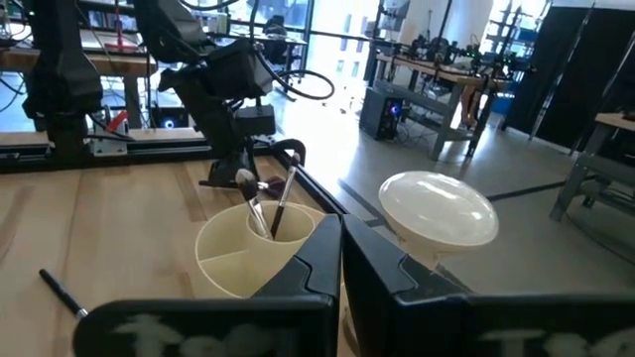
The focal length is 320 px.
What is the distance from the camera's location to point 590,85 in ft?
11.841

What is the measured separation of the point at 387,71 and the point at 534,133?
2185 millimetres

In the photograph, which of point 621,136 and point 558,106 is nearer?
point 621,136

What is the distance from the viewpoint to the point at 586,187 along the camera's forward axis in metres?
2.397

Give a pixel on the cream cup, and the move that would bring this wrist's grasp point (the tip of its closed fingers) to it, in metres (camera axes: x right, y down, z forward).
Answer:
[253, 252], offset (-0.063, 0.047, 0.163)

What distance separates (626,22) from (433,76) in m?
2.196

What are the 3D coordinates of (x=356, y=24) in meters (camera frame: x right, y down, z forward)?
(0.624, -2.268, 4.822)

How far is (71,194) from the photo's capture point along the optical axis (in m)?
0.463

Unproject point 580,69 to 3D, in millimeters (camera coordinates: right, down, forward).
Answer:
(3071, -1215, 3677)

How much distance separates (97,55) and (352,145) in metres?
2.213

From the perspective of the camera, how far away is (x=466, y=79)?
2.822 m

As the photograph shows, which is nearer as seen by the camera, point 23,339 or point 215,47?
point 23,339

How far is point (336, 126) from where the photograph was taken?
140.16 inches

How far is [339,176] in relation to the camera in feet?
8.199

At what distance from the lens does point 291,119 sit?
11.562ft

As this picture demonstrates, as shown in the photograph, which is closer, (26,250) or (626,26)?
(26,250)

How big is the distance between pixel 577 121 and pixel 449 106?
78.32 inches

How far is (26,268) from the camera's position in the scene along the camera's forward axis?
33.9cm
